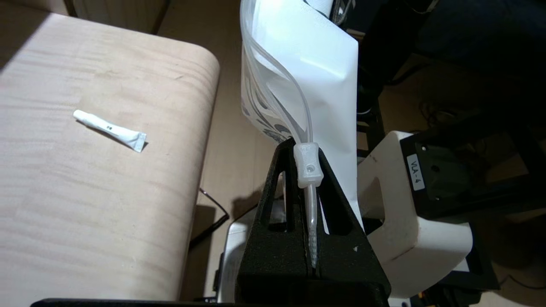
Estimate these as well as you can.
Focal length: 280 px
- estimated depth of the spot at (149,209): 25.1 cm
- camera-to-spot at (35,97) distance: 28.1 cm
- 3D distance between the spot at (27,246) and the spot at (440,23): 154.0 cm
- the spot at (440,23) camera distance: 123.4 cm
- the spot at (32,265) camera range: 20.8 cm
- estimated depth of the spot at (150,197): 25.7 cm
